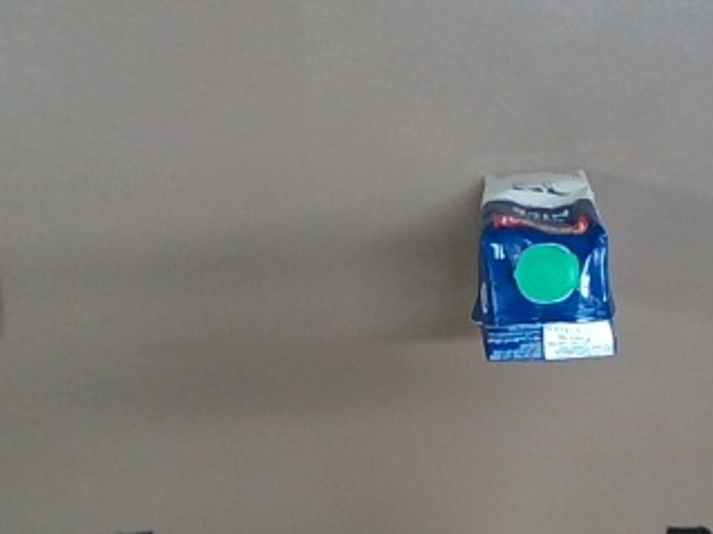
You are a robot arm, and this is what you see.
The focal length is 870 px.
Q: Pixel [280, 23] is how far from the camera? [millimeters]
A: The camera depth at pixel [280, 23] is 652 millimetres.
Q: camera to pixel [220, 199] distance pls
[millimeters]
A: Measured from the camera, pixel [220, 199] is 688 millimetres away.
Q: Camera-to-pixel [83, 311] range? [millimeters]
A: Pixel [83, 311] appears at a camera distance of 725 millimetres.
Q: Judging by depth only, is pixel [128, 526] nearer to the viewer than pixel [689, 271]? (yes/no)
A: no
Q: For this image, determine the depth of pixel [519, 403]. [millimeters]
A: In camera coordinates, pixel [519, 403] has a depth of 687 millimetres.
Q: Looking at this photo, what's the depth of pixel [345, 372]? [millimeters]
A: Pixel [345, 372] has a depth from the camera of 703 millimetres.
